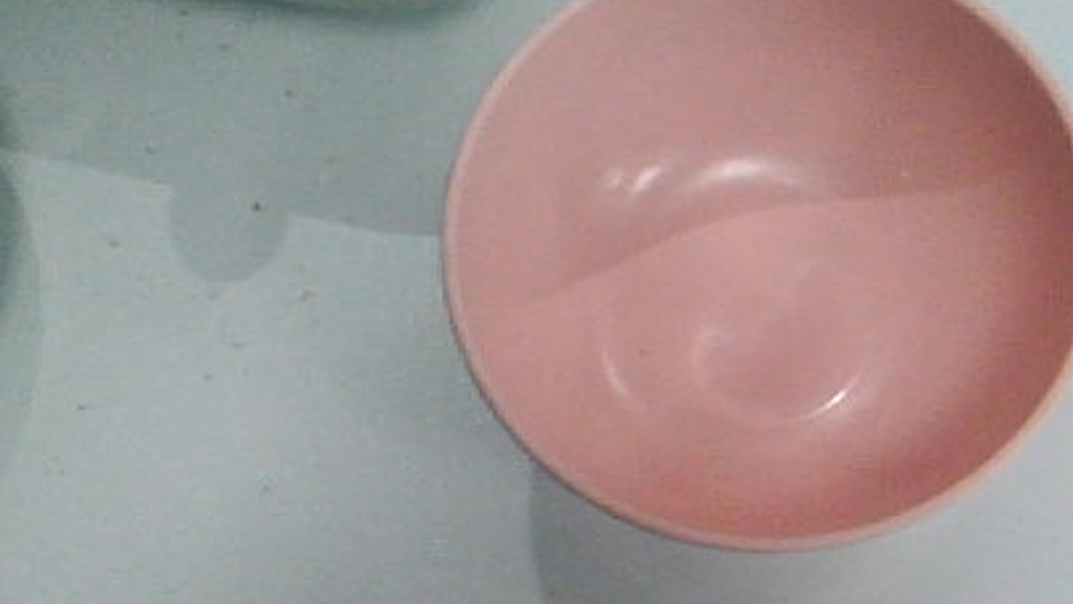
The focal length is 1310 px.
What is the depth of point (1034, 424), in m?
0.26
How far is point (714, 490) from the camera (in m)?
0.29
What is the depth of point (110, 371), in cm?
33.1
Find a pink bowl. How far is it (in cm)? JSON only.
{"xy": [770, 235], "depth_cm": 31.8}
